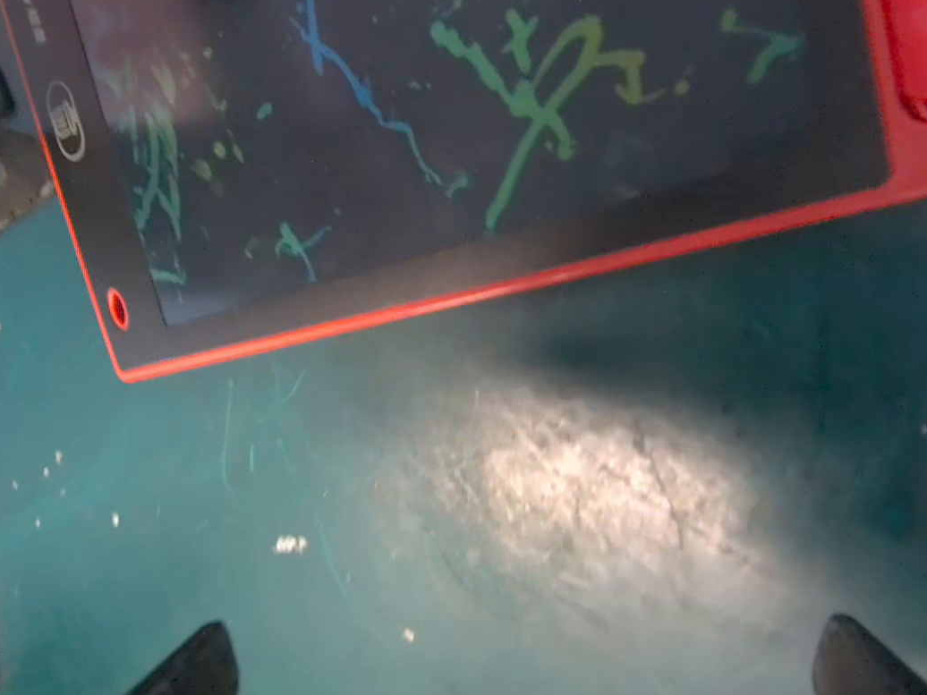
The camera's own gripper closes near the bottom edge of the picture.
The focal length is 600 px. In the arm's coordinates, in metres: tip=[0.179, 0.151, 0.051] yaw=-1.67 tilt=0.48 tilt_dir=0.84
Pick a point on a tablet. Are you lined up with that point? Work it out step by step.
Tablet: at (418, 66)
Going straight down, the gripper lands at: (614, 530)
Error right in the picture ~ -0.047 m
Error up in the picture ~ 0.096 m
Picture right, in the arm's axes = (cos(yaw), sin(yaw)) = (cos(-1.67), sin(-1.67)) = (-0.099, -0.995)
Picture up, in the arm's axes = (-sin(yaw), cos(yaw)) = (0.995, -0.099)
Move = error right * picture right + error up * picture up = -0.047 * (-0.099, -0.995) + 0.096 * (0.995, -0.099) = (0.100, 0.037) m
New position = tip + move = (0.179, 0.151) + (0.100, 0.037) = (0.279, 0.188) m
Length of the move = sqrt(0.100**2 + 0.037**2) = 0.107 m
Lined up (within 0.02 m)? 0.107 >= 0.02, so no
